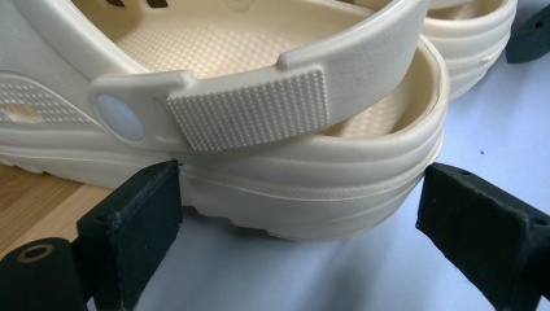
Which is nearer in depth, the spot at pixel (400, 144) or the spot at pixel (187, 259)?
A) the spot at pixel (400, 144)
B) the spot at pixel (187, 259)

A

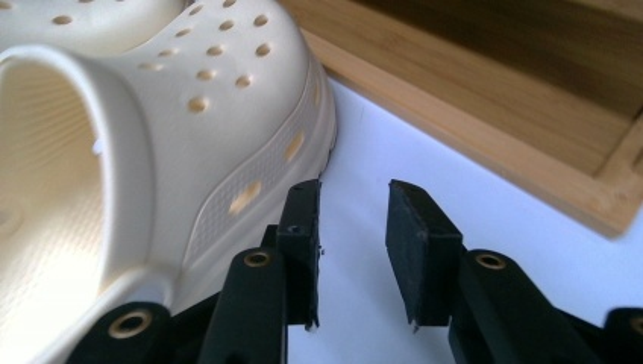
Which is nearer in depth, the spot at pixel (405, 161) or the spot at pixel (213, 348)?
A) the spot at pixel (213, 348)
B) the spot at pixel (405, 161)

A

